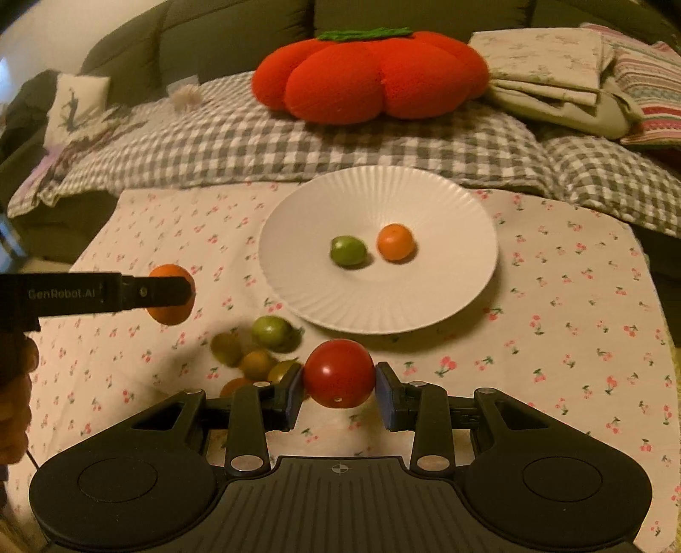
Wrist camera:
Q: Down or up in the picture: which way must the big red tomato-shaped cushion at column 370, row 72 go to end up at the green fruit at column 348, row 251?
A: down
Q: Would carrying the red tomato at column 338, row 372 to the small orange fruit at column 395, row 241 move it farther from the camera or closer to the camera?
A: farther
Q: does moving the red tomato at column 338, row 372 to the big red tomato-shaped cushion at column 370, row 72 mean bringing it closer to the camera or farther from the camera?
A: farther
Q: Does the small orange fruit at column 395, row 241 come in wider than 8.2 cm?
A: No.
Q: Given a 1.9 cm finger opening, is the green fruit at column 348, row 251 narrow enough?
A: No.
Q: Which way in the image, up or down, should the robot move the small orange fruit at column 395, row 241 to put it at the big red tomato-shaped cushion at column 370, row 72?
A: up
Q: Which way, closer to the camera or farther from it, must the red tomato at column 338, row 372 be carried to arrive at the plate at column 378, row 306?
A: farther
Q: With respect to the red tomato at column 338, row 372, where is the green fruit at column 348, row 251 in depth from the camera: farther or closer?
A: farther
